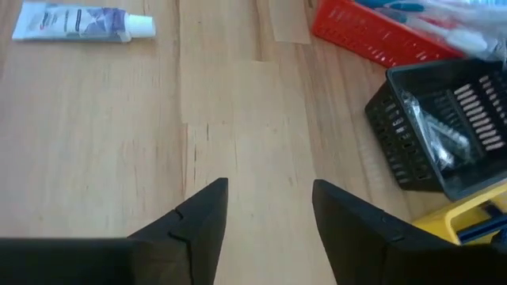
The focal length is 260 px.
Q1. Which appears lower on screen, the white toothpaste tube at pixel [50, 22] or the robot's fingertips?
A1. the robot's fingertips

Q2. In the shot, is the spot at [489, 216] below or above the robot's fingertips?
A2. below

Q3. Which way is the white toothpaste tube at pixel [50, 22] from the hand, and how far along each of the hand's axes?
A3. left by 16.3 centimeters, up by 7.4 centimeters and forward by 11.8 centimeters

